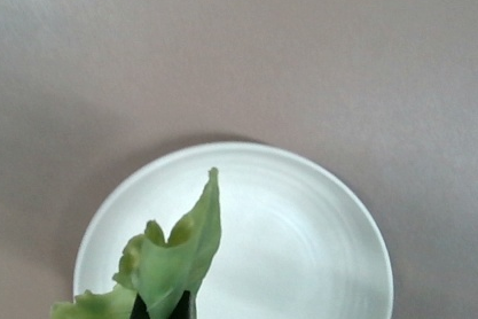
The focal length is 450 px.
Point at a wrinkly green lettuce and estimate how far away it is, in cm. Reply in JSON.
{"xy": [158, 266], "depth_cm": 14.5}
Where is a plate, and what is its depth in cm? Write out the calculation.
Pixel: (296, 286)
Edge pixels: (112, 192), (390, 312)
Span in the image = √((390 - 112)² + (312 - 192)²) = 303 px
Actual span ≈ 18.7 cm
Depth = focal length · actual span / span in the image = 450 · 18.7 / 303 = 27.8 cm
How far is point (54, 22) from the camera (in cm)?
27.8
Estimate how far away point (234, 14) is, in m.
0.274
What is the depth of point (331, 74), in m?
0.277
